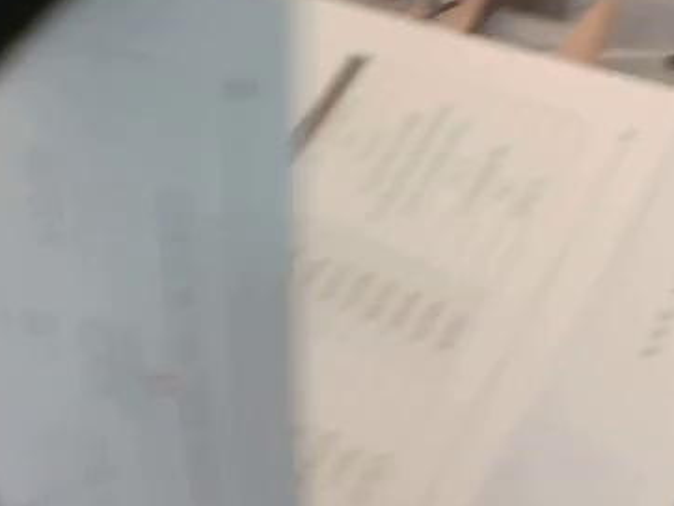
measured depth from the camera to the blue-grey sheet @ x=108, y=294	38.8 centimeters
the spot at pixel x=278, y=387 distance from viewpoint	34.6 centimeters
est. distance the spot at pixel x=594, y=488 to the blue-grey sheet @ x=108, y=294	17.7 centimeters
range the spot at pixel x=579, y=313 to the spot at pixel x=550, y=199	4.0 centimeters
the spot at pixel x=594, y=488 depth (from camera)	30.2 centimeters
